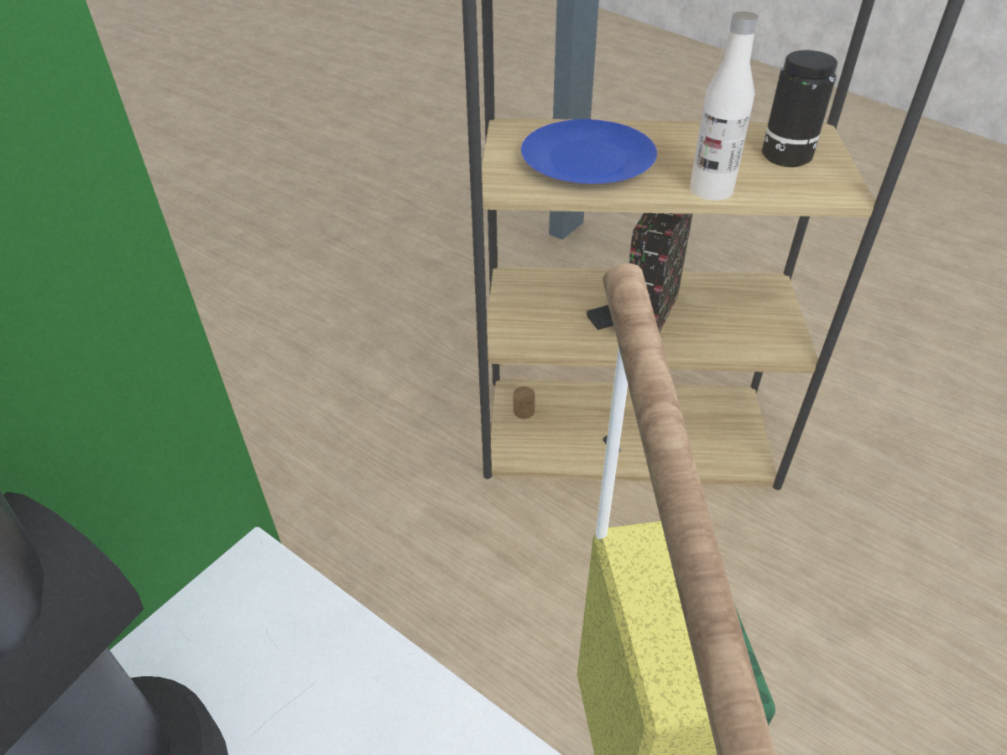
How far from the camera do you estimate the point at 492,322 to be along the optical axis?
52.34 inches

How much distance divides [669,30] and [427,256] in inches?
70.89

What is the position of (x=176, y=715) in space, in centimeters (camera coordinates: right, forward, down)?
(-14.8, 35.0, 15.3)

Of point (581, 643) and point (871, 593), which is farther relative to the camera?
point (871, 593)

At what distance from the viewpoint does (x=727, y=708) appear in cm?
11.5

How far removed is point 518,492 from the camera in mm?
1446

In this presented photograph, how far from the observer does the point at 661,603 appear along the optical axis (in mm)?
196

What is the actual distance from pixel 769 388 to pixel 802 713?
0.694m

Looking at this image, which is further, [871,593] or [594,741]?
[871,593]

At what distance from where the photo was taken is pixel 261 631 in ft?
1.370

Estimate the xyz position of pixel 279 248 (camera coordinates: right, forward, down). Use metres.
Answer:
(-0.588, 2.038, -0.339)

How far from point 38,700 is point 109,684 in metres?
0.045

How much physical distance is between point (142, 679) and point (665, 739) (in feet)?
0.930

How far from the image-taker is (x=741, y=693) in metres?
0.116

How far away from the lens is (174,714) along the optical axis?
0.350 meters

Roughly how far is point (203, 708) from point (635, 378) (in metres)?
0.305

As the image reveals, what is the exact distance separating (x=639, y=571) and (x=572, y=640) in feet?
3.584

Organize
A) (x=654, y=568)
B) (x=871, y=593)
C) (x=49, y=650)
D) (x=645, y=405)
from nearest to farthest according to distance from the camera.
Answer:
(x=645, y=405) → (x=654, y=568) → (x=49, y=650) → (x=871, y=593)

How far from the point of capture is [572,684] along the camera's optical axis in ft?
3.865

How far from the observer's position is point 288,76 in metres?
2.852

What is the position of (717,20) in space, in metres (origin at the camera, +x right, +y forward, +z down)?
(0.818, 2.957, -1.363)

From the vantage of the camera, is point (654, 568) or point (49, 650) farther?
point (49, 650)

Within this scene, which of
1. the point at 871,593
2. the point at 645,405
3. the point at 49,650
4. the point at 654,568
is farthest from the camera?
the point at 871,593
